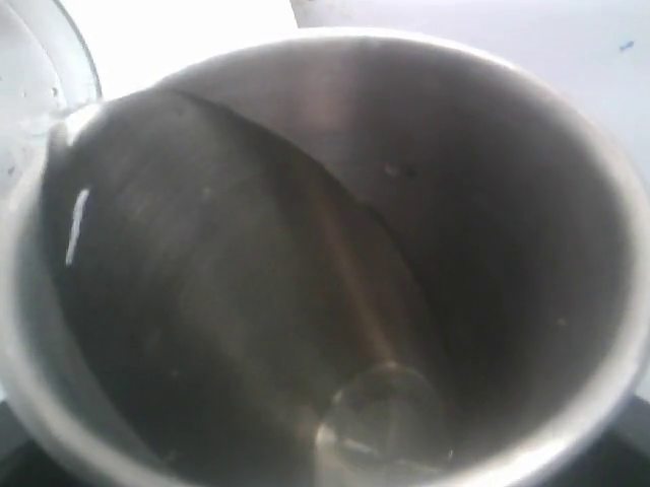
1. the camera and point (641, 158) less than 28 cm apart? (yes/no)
no
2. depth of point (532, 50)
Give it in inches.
17.7 in
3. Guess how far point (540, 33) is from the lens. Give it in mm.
442 mm
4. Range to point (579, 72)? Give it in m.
0.435 m
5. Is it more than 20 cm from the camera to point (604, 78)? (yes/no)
yes
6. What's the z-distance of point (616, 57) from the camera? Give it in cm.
41.8 cm
